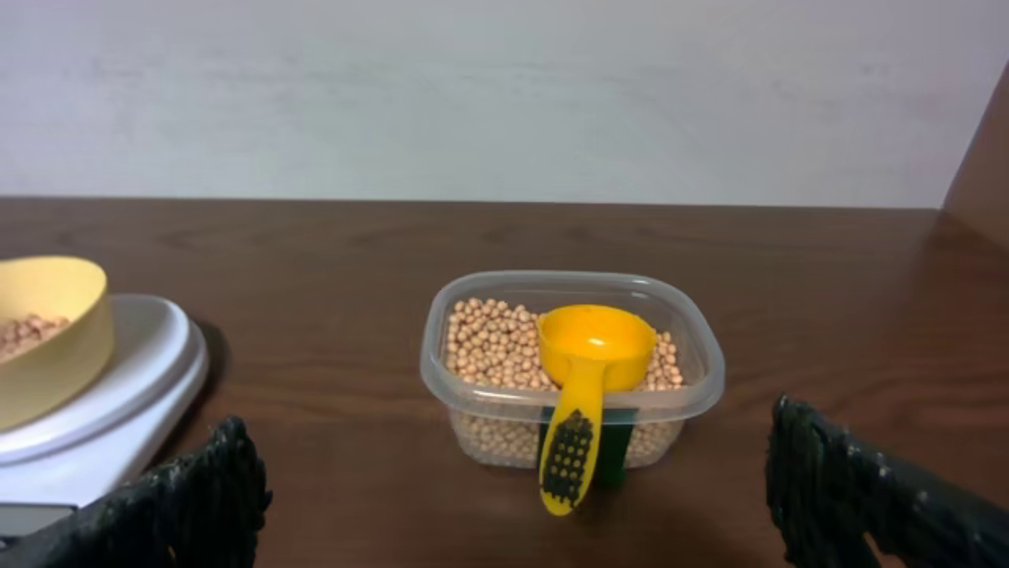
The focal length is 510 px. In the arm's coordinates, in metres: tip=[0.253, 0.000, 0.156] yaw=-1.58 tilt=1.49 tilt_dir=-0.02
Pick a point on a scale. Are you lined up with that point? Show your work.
Scale: pixel (79, 450)
Going straight down, the gripper lands: below the picture
Gap right in the picture ≈ -0.219 m
Gap up in the picture ≈ 0.124 m
Picture right, in the arm's axes = (cos(yaw), sin(yaw)) = (cos(-1.58), sin(-1.58)) = (-0.009, -1.000)
Picture up, in the arm's axes = (-sin(yaw), cos(yaw)) = (1.000, -0.009)
Move = gap right × picture right + gap up × picture up = -0.219 × (-0.009, -1.000) + 0.124 × (1.000, -0.009) = (0.126, 0.218) m
Goal = tip + move = (0.253, 0.000) + (0.126, 0.218) = (0.379, 0.218) m
Length of the move = √(0.126² + 0.218²) = 0.252 m
Lined up (within 0.02 m)? 0.252 ≥ 0.02, so no
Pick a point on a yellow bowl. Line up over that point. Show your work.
Yellow bowl: pixel (54, 286)
Going straight down, the gripper lands: below the picture
Gap right in the picture ≈ -0.275 m
Gap up in the picture ≈ 0.205 m
Picture right, in the arm's axes = (cos(yaw), sin(yaw)) = (cos(-1.58), sin(-1.58)) = (-0.009, -1.000)
Picture up, in the arm's axes = (-sin(yaw), cos(yaw)) = (1.000, -0.009)
Move = gap right × picture right + gap up × picture up = -0.275 × (-0.009, -1.000) + 0.205 × (1.000, -0.009) = (0.207, 0.273) m
Goal = tip + move = (0.253, 0.000) + (0.207, 0.273) = (0.460, 0.273) m
Length of the move = √(0.207² + 0.273²) = 0.343 m
Already lined up (within 0.02 m)? 0.343 ≥ 0.02, so no
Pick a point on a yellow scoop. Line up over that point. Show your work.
Yellow scoop: pixel (596, 340)
Going straight down, the gripper lands: below the picture
Gap right in the picture ≈ 0.059 m
Gap up in the picture ≈ 0.182 m
Picture right, in the arm's axes = (cos(yaw), sin(yaw)) = (cos(-1.58), sin(-1.58)) = (-0.009, -1.000)
Picture up, in the arm's axes = (-sin(yaw), cos(yaw)) = (1.000, -0.009)
Move = gap right × picture right + gap up × picture up = 0.059 × (-0.009, -1.000) + 0.182 × (1.000, -0.009) = (0.181, -0.061) m
Goal = tip + move = (0.253, 0.000) + (0.181, -0.061) = (0.434, -0.061) m
Length of the move = √(0.181² + (-0.061)²) = 0.191 m
Already lined up (within 0.02 m)? 0.191 ≥ 0.02, so no
